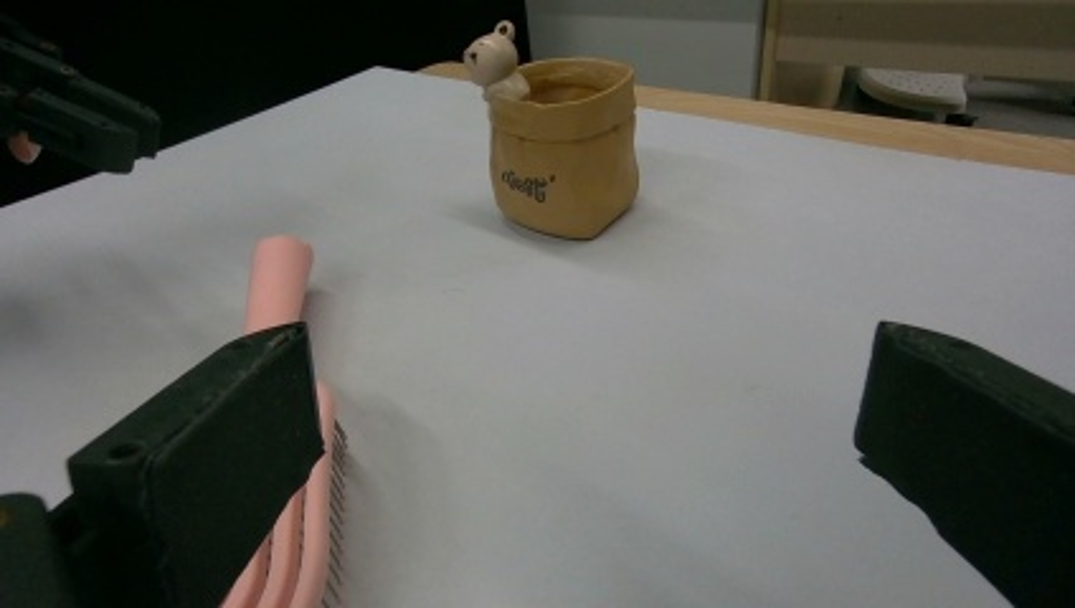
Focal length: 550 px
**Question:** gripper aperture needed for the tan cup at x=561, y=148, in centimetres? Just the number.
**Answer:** 7.4

